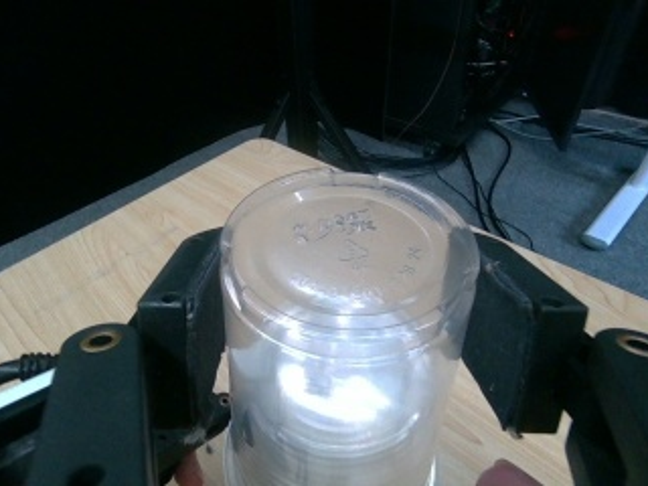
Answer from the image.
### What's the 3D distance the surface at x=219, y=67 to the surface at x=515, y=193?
1.06 m

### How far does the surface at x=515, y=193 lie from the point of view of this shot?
1.52 m

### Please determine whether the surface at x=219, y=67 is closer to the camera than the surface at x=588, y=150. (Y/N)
Y

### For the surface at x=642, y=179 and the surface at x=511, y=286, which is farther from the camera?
the surface at x=642, y=179

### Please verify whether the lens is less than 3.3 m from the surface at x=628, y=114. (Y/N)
Y

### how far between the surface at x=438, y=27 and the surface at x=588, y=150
0.82 m

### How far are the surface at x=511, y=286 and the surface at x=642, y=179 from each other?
1.67 m

